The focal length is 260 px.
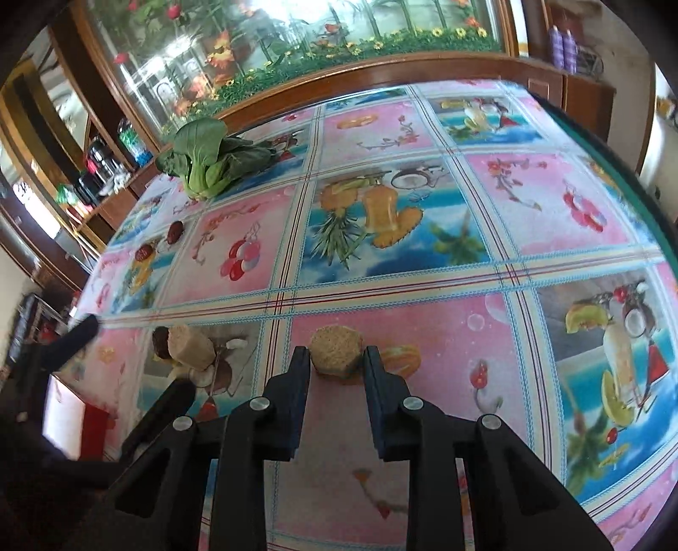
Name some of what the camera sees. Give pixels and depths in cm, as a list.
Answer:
- dark red date [159, 341]: 16.4 cm
- green bok choy [207, 161]: 25.6 cm

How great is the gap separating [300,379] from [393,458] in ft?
0.148

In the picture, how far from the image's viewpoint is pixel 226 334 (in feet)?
0.541

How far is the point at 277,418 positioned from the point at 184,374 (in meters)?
0.125

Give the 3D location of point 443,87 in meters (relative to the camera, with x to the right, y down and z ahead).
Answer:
(0.158, -0.293, 0.278)

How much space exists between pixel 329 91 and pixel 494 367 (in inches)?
43.58

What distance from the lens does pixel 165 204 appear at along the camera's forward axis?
366mm

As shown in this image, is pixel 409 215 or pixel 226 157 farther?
pixel 226 157

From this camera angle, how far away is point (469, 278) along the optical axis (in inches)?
5.35

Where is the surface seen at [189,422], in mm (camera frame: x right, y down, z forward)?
(-46, 43, 65)

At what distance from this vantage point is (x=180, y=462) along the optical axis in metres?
0.048

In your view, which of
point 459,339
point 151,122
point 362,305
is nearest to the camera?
point 459,339

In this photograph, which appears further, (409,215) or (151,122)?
(151,122)

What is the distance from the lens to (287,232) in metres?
0.204

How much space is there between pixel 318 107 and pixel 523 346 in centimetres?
40.8

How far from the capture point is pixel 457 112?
246mm

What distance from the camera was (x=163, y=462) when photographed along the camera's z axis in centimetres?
5.0

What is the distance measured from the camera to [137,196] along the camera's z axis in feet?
3.484
